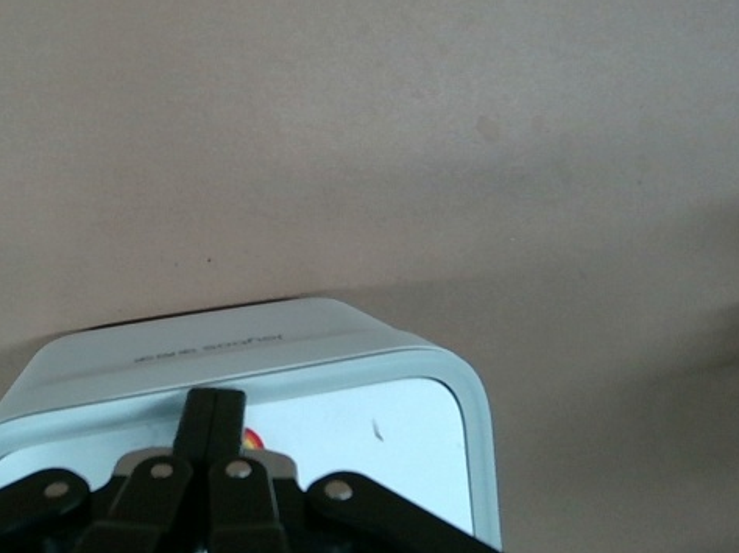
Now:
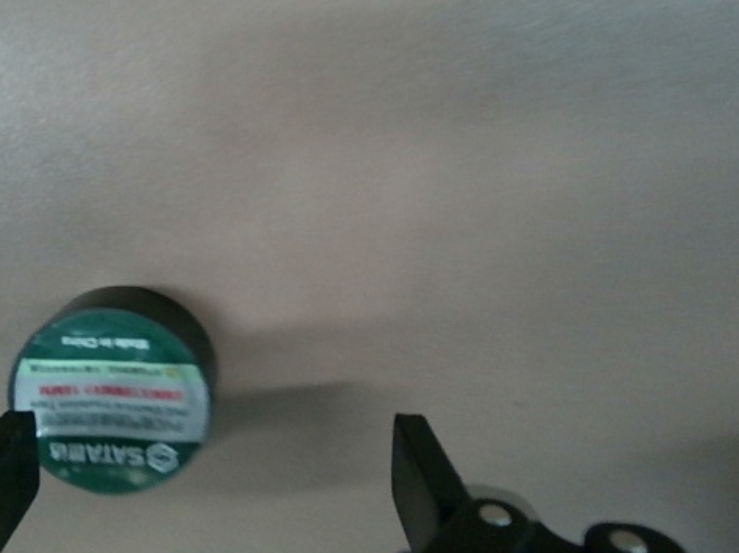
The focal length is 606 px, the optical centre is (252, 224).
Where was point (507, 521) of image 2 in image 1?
on the gripper
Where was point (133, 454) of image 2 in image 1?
out of view
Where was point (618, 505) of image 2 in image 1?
out of view
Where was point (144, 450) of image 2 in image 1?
out of view
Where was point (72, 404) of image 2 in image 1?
out of view
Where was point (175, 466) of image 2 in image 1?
out of view
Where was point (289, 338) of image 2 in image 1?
out of view
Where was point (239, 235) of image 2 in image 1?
out of view
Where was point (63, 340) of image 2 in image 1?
out of view
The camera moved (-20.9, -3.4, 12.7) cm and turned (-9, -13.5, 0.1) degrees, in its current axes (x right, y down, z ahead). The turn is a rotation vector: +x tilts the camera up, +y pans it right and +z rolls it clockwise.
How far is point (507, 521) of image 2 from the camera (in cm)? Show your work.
In image 1: it moves with the camera, so can't triangulate
Estimated depth ≈ 10.1 cm
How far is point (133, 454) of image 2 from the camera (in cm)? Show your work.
In image 1: out of view, so can't triangulate
Estimated depth ≈ 14.6 cm
